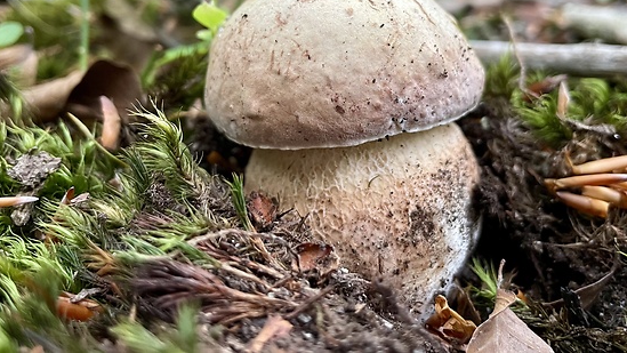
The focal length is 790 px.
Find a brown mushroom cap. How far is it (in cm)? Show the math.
Pixel: (338, 62)
Opposite edges: (208, 73), (473, 53)
Size in pixels = sqrt((473 - 208)**2 + (73 - 53)**2) = 266 px
Real size ~ 5.9 cm
Depth = focal length * real size / size in pixels = 790 * 5.9 / 266 = 17.5 cm
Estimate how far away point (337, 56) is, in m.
0.17
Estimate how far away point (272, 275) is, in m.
0.15
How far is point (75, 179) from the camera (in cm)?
17.9
